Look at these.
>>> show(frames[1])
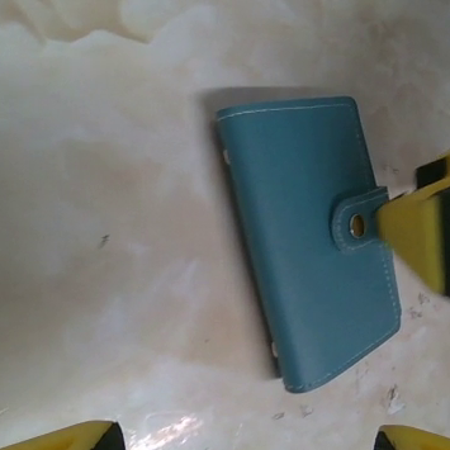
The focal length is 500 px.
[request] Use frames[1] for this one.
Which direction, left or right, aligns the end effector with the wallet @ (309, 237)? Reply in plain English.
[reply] It's right for the wallet @ (309, 237).
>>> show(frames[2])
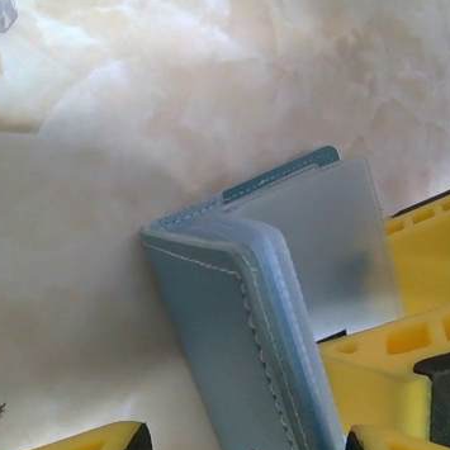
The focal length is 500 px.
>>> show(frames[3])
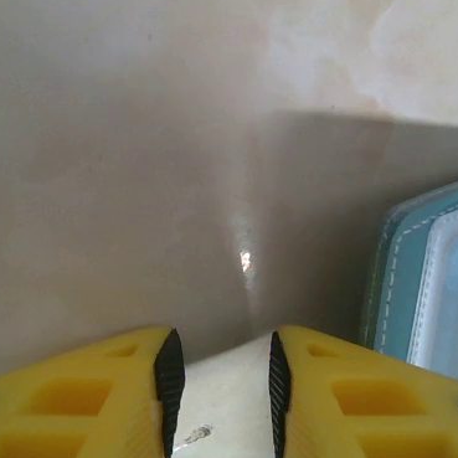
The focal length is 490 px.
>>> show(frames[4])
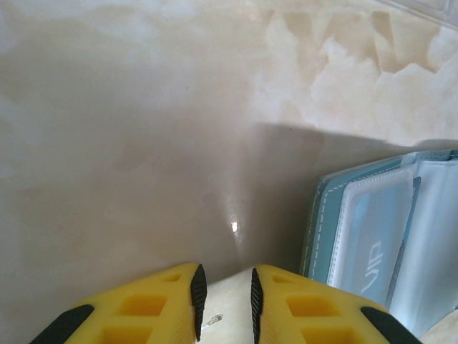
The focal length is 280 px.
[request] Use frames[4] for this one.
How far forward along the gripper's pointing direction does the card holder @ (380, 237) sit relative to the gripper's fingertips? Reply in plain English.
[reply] 1.5 cm along the approach axis.
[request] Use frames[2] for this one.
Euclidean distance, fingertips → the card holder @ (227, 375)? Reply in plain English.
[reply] About 2.8 cm.
